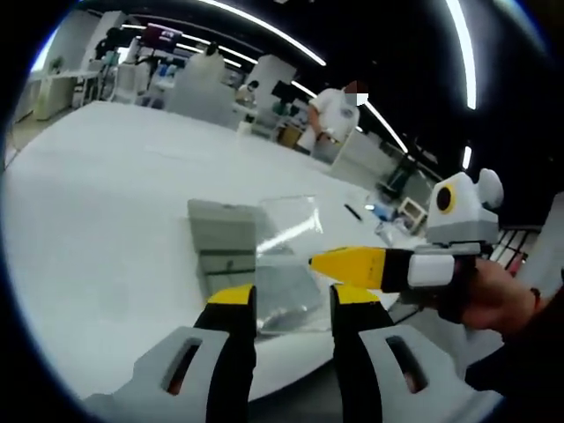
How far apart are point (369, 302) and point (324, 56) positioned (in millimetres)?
4781

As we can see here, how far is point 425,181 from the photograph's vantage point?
4.292 meters

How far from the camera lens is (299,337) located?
0.732 feet

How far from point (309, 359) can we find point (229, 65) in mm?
6007

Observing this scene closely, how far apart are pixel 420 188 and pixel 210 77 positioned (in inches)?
216.48

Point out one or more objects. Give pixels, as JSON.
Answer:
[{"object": "sheet", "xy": [288, 285]}, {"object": "tabletop", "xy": [96, 194]}, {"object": "clear divider", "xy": [286, 256]}]

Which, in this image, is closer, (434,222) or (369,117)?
(434,222)

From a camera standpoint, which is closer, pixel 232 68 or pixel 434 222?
pixel 434 222

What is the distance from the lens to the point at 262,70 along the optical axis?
169.64 inches

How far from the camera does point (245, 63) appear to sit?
13.660 feet

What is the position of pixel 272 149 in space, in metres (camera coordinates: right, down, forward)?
(-0.106, -0.337, 1.107)

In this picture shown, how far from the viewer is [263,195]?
54.2 cm

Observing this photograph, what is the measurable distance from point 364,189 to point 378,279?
157.4 centimetres

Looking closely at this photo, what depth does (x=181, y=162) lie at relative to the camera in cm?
46.5

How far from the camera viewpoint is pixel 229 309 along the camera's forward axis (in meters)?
0.075

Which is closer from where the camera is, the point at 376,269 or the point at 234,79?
the point at 376,269

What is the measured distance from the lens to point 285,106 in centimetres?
365.5

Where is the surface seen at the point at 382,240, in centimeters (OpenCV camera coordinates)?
(39.5, 15.0, 72.3)
